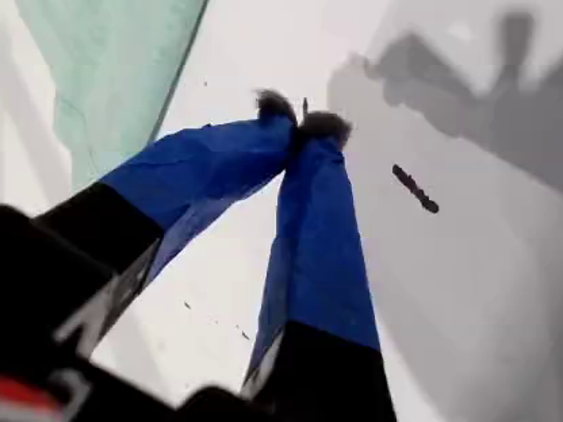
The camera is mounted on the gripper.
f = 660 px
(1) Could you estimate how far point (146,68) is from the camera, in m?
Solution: Its depth is about 0.220 m.
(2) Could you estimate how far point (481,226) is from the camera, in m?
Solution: Its depth is about 0.142 m.
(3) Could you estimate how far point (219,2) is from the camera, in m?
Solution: Its depth is about 0.191 m.
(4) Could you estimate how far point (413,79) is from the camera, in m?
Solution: Its depth is about 0.146 m.
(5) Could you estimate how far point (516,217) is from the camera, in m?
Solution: Its depth is about 0.135 m.
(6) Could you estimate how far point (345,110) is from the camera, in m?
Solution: Its depth is about 0.163 m.
